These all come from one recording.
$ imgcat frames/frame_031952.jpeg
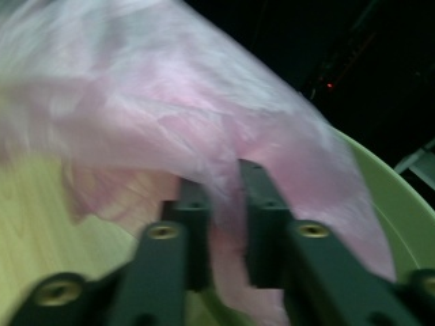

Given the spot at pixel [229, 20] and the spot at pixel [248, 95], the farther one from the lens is the spot at pixel [229, 20].
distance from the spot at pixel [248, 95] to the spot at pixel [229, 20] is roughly 154.1 centimetres
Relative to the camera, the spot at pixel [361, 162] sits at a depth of 26.8 centimetres.
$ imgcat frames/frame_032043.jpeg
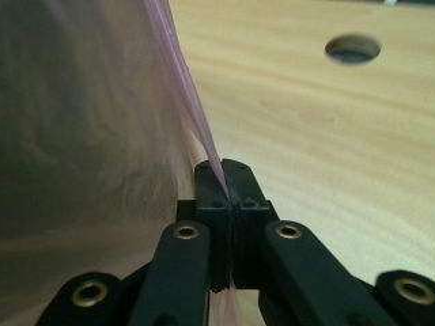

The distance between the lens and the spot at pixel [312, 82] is 28.2 centimetres.
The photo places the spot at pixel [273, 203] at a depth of 21.8 centimetres.
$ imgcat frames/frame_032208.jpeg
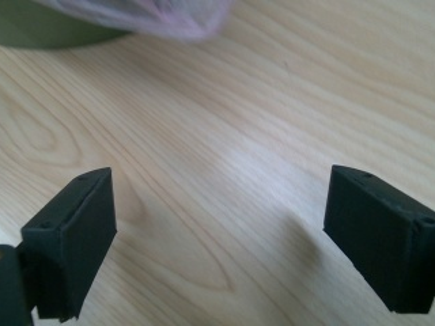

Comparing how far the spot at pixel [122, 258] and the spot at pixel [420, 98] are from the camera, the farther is the spot at pixel [420, 98].
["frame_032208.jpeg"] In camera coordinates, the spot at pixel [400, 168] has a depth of 13.1 centimetres.
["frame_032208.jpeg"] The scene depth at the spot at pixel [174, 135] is 12.9 centimetres.
